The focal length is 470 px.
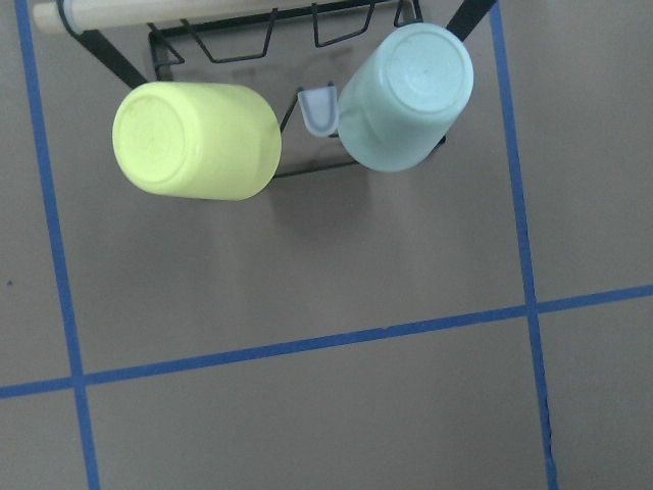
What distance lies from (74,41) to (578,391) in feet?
1.768

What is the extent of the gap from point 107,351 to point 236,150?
0.240 meters

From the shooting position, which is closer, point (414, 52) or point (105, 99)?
point (414, 52)

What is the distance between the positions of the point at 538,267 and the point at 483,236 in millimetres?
58

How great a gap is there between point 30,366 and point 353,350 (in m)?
0.280

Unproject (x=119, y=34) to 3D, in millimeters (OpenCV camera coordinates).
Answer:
(-175, -180, 400)

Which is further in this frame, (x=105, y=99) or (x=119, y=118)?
(x=105, y=99)

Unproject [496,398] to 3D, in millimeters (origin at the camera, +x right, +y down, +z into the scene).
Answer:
(154, 137, 429)

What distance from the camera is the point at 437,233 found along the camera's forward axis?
1.382 feet

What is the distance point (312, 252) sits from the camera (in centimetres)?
41.6

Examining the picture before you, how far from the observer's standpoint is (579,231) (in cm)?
42.7

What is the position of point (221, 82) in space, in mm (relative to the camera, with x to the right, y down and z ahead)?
(-90, -141, 405)

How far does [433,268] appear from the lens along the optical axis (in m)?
0.422

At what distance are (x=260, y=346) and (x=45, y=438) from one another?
0.202 m

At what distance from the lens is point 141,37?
1.315ft

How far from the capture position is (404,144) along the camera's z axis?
295 mm

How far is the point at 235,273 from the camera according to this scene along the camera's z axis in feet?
1.357

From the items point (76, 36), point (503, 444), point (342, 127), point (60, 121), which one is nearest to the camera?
point (76, 36)

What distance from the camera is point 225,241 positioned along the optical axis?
0.412m

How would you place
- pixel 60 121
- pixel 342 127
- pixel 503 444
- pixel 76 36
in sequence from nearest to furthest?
1. pixel 76 36
2. pixel 342 127
3. pixel 60 121
4. pixel 503 444

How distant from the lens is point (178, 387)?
414 millimetres

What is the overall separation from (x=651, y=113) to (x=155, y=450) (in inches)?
21.09

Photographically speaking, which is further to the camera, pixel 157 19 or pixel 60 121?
pixel 60 121
